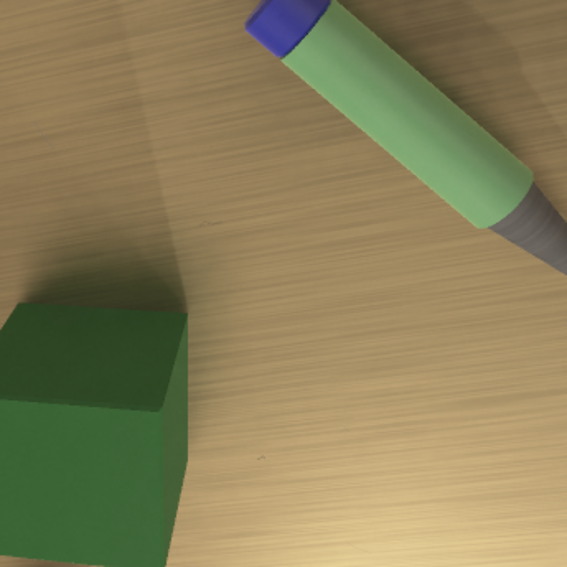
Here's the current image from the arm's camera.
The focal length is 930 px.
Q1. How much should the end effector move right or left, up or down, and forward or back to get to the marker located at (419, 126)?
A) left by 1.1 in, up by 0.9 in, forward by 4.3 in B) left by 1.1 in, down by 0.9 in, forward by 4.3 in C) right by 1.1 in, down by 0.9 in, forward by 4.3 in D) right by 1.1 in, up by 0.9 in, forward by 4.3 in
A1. D

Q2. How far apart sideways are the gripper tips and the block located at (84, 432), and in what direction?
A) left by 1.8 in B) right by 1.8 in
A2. A

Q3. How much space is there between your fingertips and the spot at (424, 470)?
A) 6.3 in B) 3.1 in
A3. A

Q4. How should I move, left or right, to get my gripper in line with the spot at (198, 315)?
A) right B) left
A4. B

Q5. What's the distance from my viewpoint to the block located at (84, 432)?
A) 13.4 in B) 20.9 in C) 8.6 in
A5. C

